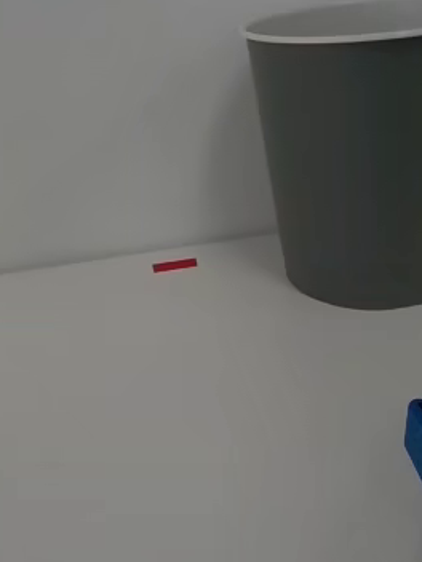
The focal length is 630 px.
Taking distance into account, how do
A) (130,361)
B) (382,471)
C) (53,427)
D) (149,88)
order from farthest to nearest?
(149,88), (130,361), (53,427), (382,471)

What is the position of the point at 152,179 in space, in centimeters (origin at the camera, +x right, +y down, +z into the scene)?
(-6.1, -10.7, 65.1)

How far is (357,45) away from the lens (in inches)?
16.29

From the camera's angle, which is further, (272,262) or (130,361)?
(272,262)

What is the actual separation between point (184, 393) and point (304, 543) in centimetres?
15.5

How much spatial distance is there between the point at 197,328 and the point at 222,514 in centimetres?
20.3

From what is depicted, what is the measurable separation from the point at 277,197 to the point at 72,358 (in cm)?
22.4

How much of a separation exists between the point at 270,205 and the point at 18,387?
0.331 meters

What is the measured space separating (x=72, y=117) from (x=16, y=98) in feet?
0.185

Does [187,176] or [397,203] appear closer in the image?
[397,203]

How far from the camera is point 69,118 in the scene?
23.97 inches

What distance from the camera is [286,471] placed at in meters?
0.392

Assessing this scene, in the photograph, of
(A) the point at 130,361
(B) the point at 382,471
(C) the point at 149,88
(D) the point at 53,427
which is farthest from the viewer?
(C) the point at 149,88

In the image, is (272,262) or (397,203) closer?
(397,203)

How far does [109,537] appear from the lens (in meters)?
0.359

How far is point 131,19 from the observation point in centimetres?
57.1

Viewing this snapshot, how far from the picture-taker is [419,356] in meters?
0.483

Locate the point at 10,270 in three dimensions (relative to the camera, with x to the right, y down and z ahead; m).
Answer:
(-0.221, -0.012, 0.681)

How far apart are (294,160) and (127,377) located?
0.217 metres

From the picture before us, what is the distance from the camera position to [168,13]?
57.2cm

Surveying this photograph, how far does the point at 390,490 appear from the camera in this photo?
372 mm

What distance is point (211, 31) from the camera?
0.585 m

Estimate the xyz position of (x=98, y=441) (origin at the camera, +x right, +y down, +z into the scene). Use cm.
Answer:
(-7.7, 10.9, 43.3)
